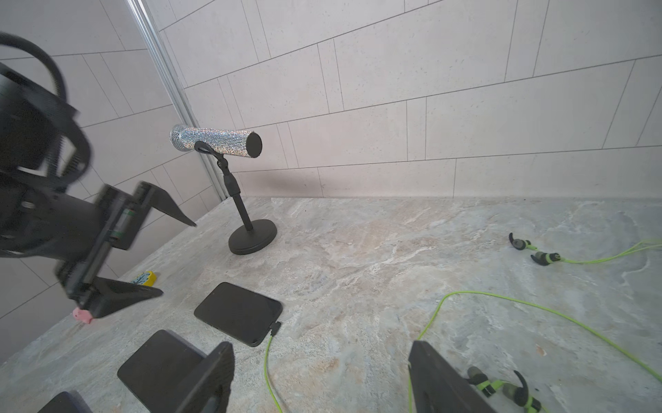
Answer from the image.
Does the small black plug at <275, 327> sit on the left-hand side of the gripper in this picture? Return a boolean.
True
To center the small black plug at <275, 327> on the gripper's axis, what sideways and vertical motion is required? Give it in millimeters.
68 mm left, 196 mm down
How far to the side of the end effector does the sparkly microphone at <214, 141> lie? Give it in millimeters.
193 mm left
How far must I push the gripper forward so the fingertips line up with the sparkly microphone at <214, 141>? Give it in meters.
Approximately 0.365 m
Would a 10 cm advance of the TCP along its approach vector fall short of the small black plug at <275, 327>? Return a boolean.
True
